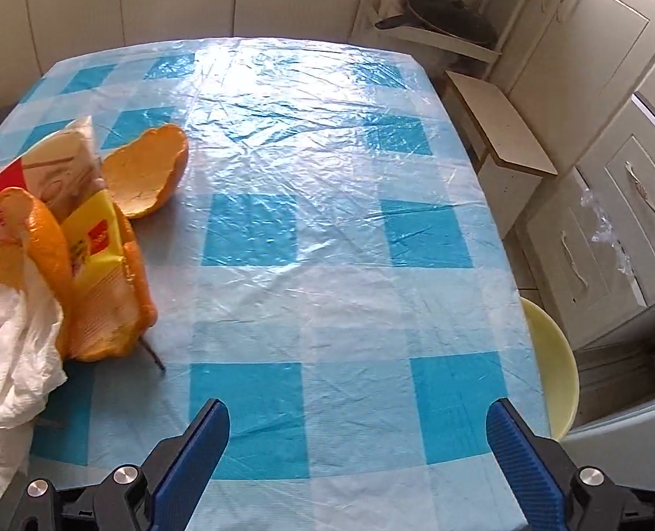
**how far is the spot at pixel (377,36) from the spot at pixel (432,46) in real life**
15.9 cm.

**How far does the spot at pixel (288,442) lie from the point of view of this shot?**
14.4 cm.

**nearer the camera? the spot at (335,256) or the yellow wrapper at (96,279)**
The yellow wrapper.

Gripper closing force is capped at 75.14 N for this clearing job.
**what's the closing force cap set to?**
75.14 N

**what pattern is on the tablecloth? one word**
Checkered

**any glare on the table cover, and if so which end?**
Yes, toward the far end

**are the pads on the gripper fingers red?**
No, they're blue

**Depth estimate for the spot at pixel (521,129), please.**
69.9 cm.

